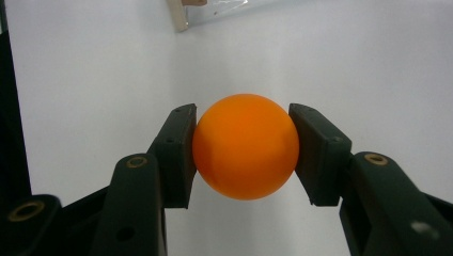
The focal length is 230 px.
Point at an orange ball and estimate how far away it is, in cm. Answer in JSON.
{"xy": [246, 138], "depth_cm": 8.2}
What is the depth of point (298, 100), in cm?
17.7
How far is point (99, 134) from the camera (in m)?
0.201
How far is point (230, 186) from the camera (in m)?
0.085
